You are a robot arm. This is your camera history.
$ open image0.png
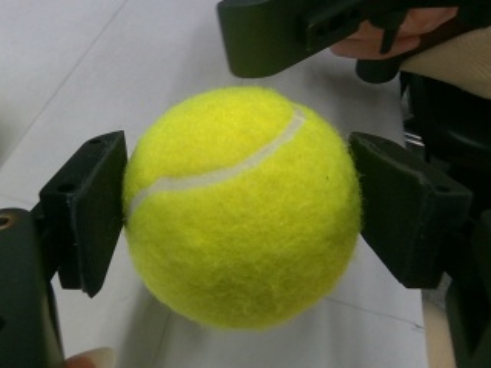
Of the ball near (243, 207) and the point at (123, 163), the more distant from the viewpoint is the point at (123, 163).
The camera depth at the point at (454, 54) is 7.4 inches.
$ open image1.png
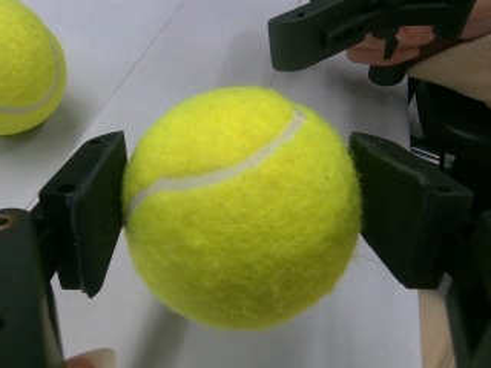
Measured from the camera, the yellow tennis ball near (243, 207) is 2.6 inches away.
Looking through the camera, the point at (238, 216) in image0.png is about 2.8 inches away.
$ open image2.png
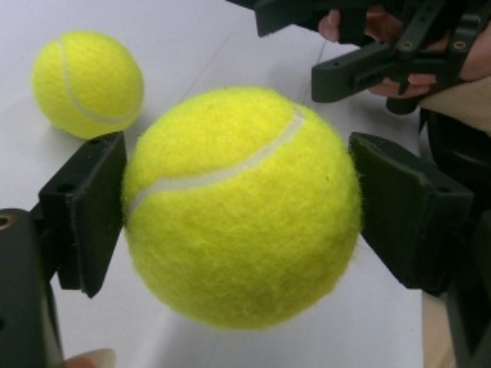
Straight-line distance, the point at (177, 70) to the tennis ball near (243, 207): 9.9 inches.
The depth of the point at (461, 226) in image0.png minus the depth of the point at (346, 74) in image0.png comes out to -6.4 inches.
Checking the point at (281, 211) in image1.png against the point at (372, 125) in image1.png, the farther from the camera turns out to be the point at (372, 125) in image1.png.
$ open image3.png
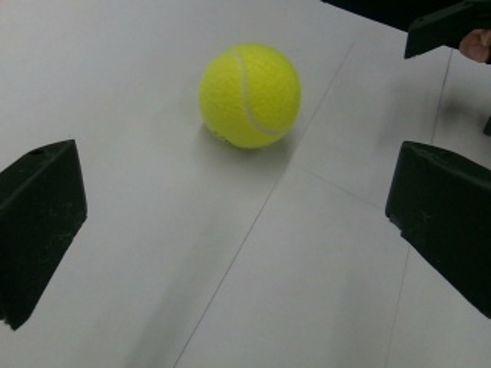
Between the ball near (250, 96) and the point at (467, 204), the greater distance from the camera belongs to the ball near (250, 96).
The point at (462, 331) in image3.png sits 7.7 inches from the camera.
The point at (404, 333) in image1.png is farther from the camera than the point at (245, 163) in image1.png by 4.0 inches.
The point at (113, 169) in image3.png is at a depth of 8.1 inches.
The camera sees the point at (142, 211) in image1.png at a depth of 3.2 inches.
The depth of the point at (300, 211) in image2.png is 2.9 inches.
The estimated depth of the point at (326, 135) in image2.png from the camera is 3.3 inches.
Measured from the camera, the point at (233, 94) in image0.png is 3.5 inches away.
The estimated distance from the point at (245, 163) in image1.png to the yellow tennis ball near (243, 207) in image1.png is 0.3 inches.
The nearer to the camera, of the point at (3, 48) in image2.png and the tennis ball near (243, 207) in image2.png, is the tennis ball near (243, 207) in image2.png.
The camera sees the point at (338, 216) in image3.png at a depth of 8.8 inches.
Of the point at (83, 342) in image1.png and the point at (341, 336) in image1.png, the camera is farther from the point at (341, 336) in image1.png.
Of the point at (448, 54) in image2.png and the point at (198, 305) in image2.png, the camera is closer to the point at (198, 305) in image2.png.
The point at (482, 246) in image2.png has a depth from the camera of 2.7 inches.
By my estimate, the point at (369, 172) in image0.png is 3.8 inches from the camera.
